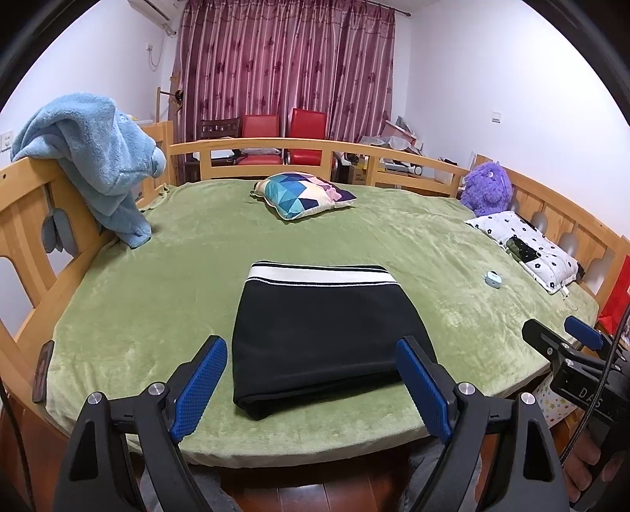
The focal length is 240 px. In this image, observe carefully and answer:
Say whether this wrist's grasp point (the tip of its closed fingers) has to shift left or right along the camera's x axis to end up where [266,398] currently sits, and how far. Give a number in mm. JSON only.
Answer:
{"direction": "left", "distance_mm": 56}

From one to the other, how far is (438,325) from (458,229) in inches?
29.99

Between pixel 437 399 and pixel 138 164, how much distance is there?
0.766 meters

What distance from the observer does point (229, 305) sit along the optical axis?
470 mm

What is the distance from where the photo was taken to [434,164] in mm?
1273

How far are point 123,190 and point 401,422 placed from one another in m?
0.814

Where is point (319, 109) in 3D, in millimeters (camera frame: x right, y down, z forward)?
(80, -1707, 2093)

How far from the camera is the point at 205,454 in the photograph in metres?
0.242

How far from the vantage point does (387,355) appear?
0.347 meters

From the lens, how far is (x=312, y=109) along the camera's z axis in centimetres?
208.5

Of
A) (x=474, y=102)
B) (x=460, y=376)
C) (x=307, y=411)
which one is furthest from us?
(x=474, y=102)

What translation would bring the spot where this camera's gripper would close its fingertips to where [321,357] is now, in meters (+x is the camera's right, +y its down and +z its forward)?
(0.015, 0.085, 0.205)

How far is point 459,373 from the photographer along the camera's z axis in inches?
14.39

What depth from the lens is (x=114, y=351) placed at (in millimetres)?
321

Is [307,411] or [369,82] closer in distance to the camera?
[307,411]

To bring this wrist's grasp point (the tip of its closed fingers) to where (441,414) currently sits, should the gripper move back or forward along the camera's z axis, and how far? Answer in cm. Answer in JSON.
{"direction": "back", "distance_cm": 6.2}

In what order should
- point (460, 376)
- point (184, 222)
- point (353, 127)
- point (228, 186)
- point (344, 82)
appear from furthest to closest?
1. point (353, 127)
2. point (344, 82)
3. point (228, 186)
4. point (184, 222)
5. point (460, 376)

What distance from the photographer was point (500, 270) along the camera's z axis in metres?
0.713

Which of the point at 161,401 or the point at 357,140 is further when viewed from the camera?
the point at 357,140

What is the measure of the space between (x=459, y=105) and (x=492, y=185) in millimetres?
962

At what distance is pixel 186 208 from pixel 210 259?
1.514 feet

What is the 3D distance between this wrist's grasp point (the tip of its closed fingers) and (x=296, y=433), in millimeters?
242

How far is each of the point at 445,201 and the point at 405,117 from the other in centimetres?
162.7

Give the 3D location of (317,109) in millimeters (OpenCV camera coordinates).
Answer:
(68, -1701, 2094)

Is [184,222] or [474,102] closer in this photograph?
[184,222]

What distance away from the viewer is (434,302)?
53.7 centimetres

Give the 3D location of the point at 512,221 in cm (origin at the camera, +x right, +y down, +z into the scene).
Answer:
(114.3, -30.3, 100.7)
